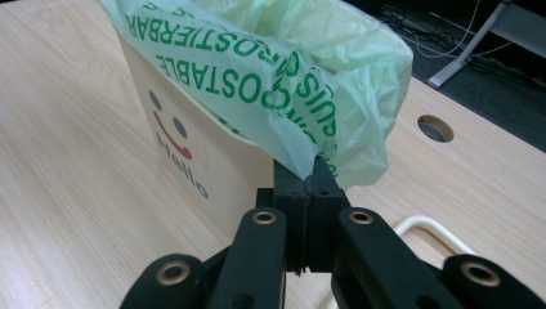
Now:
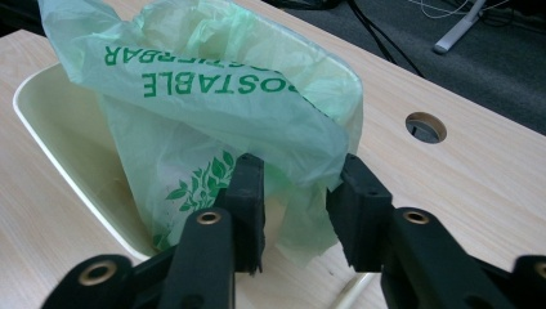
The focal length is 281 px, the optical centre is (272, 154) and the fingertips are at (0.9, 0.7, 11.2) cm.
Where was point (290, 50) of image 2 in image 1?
[346, 21]
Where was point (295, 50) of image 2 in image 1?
[351, 21]
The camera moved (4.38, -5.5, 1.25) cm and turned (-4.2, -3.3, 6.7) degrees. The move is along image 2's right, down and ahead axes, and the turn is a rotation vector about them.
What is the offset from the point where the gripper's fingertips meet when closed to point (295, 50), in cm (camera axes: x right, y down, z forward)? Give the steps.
Match in image 1: (351, 21)
Lens distortion: small
Corrected for the turn = (351, 21) rotated by (4.2, 3.3, -6.7) degrees = (354, -18)
Disparity in y = -18 - 50 = -68 px
Pixels from centre = -18 - 154 = -172 px
Depth = (focal length × move down - pixels from centre × move ahead) / disparity = (281 × (-5.5) - (-172) × 1.25) / (-68) = (-1545.5 - (-215)) / (-68) = -1330.5 / (-68) = 19.6 cm
Right of the camera = (x - centre x) × depth / focal length = (295 - 272) × 19.6 / 281 = 1.6 cm
Down from the camera = (y - centre y) × depth / focal length = (50 - 154) × 19.6 / 281 = -7.3 cm
From the fingertips = (right, down, depth) - fingertips = (1.6, -7.3, 19.6) - (0.9, 0.7, 11.2) = (0.7, -8.0, 8.4) cm
Would the fingertips close on that exact spot? no
